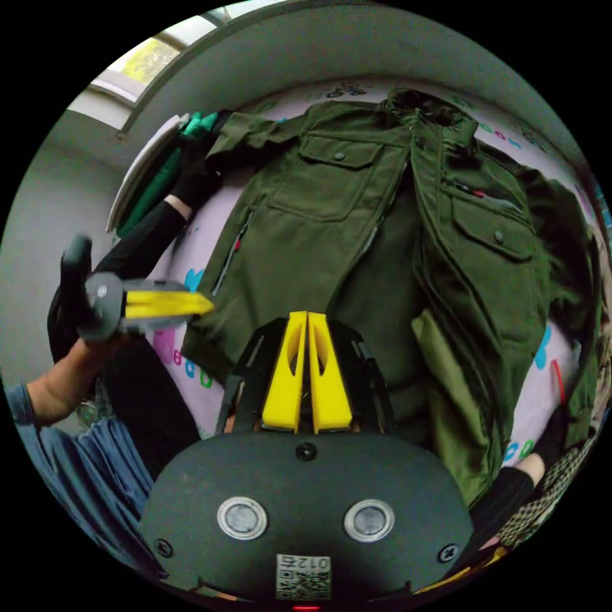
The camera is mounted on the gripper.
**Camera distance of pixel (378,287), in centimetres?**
around 18.4 centimetres

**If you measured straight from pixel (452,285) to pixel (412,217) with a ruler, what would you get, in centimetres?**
around 11.1 centimetres

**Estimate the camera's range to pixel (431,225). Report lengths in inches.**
around 5.2 inches

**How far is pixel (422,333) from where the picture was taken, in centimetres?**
around 15.4 centimetres

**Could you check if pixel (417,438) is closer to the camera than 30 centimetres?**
yes

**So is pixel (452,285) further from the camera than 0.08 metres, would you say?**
yes

